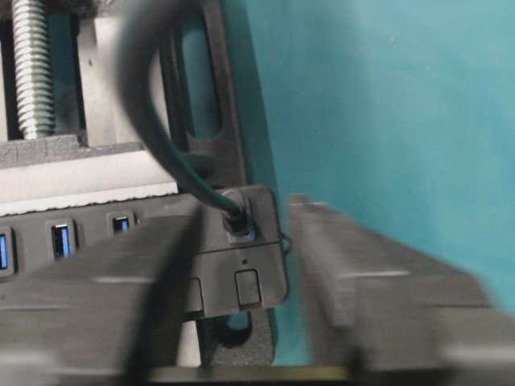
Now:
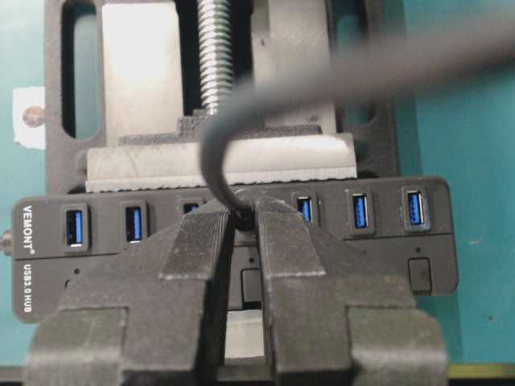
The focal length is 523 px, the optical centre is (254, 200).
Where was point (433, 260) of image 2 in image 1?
[260, 272]
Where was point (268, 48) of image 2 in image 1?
[96, 68]
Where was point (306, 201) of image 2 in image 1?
[125, 221]
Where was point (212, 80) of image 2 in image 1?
[29, 103]
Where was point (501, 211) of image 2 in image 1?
[358, 216]
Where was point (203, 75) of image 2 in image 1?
[19, 99]
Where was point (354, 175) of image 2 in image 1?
[175, 190]
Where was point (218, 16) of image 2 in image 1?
[34, 38]
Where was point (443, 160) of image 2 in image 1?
[297, 169]
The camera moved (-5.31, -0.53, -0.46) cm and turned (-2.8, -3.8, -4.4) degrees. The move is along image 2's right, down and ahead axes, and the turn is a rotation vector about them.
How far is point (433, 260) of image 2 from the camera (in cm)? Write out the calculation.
Match in image 1: (260, 272)
Lens distortion: small
With the camera's turn undone = (260, 272) rotated by (2.8, 3.8, 4.4) degrees = (290, 248)
Parallax in x = 290 − 433 = -143 px
Pixels from centre = 290 − 254 = 36 px
Depth = (focal length × move right − pixels from centre × move ahead) / parallax = (523 × (-5.31) − 36 × (-0.46)) / (-143) = (-2777.13 − (-16.56)) / (-143) = -2760.57 / (-143) = 19.3 cm
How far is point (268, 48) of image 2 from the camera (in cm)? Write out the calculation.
Match in image 1: (96, 68)
Lens distortion: small
With the camera's turn undone = (96, 68) rotated by (2.8, 3.8, 4.4) degrees = (143, 33)
Parallax in x = 143 − 268 = -125 px
Pixels from centre = 143 − 254 = -111 px
Depth = (focal length × move right − pixels from centre × move ahead) / parallax = (523 × (-5.31) − (-111) × (-0.46)) / (-125) = (-2777.13 − 51.06) / (-125) = -2828.19 / (-125) = 22.6 cm
